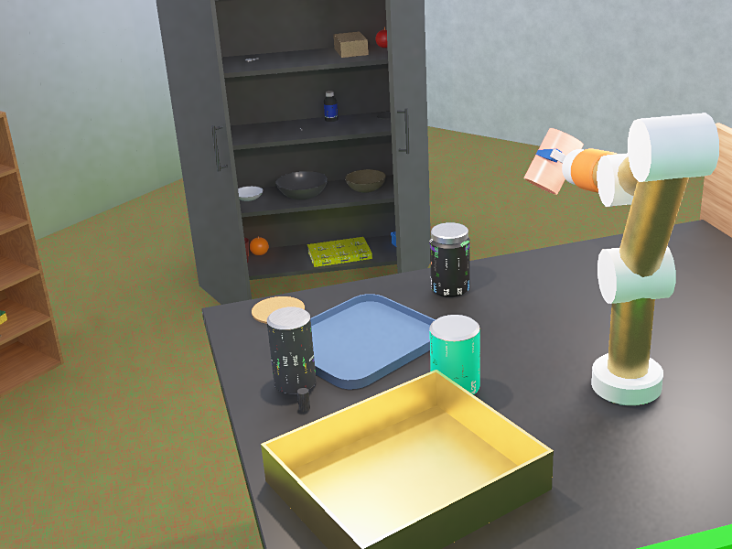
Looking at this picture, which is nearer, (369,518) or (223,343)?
(369,518)

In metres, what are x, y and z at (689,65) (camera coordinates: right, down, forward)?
(1.411, -0.912, 4.117)

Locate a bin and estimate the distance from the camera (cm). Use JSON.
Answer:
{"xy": [407, 468], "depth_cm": 127.5}

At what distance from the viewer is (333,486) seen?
49.18 inches

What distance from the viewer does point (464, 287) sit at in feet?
5.580

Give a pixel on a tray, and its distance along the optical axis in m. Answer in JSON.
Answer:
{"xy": [367, 339], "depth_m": 1.582}

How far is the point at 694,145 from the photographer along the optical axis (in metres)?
1.129

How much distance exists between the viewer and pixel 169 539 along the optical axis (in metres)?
2.331

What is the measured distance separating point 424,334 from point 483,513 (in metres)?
0.471

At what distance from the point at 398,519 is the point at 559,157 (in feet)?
2.306

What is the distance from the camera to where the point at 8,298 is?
10.345 feet

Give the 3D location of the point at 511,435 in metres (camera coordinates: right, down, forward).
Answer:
(0.194, 0.216, 1.260)

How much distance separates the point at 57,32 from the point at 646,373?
10.526 ft

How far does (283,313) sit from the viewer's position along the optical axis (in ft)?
4.703

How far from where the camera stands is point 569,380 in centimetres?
144.7

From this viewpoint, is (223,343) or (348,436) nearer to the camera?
(348,436)

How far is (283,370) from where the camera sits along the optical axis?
56.38 inches

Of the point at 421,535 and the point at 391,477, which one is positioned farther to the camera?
the point at 391,477

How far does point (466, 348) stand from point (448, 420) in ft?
0.353
